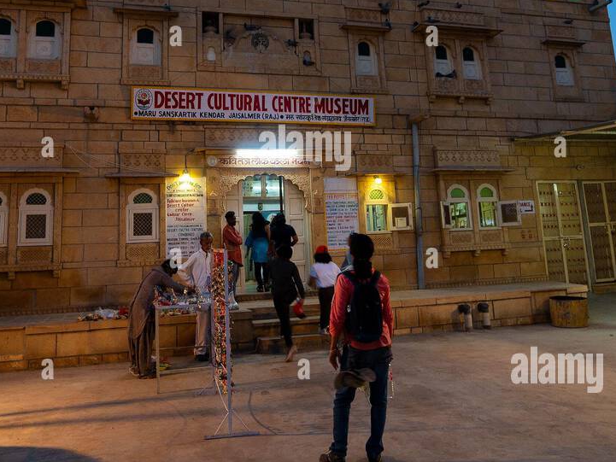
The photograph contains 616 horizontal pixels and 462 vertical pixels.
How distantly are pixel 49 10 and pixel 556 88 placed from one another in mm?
13492

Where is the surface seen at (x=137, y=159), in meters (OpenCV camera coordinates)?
(-3.81, -1.63, 10.70)

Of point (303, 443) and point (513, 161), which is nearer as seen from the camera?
point (303, 443)

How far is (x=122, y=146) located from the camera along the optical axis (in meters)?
10.7

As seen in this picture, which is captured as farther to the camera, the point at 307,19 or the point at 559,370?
the point at 307,19

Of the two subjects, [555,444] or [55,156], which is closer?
[555,444]

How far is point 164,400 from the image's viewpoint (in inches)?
248

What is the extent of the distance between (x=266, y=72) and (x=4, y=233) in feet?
22.1

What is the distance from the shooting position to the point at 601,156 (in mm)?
14382

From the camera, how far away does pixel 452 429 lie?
16.4 feet

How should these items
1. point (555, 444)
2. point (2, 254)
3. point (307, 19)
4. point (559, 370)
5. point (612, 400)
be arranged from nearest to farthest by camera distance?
point (555, 444)
point (612, 400)
point (559, 370)
point (2, 254)
point (307, 19)

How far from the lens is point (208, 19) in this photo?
11.4 m

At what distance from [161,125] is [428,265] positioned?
7.30 meters

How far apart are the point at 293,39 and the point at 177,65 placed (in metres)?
2.93

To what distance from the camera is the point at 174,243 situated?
35.6ft

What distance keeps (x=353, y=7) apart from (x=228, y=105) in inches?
172

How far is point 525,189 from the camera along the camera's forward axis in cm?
1341

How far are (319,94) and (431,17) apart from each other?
3.88 meters

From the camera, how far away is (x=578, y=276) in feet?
46.3

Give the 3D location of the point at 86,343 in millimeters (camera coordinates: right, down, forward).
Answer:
(-3814, 1907, 8545)

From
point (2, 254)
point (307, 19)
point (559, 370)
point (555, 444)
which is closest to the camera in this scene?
point (555, 444)

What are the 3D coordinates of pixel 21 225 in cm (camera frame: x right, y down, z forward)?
(-597, -14, 1012)

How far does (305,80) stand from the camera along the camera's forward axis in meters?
11.8
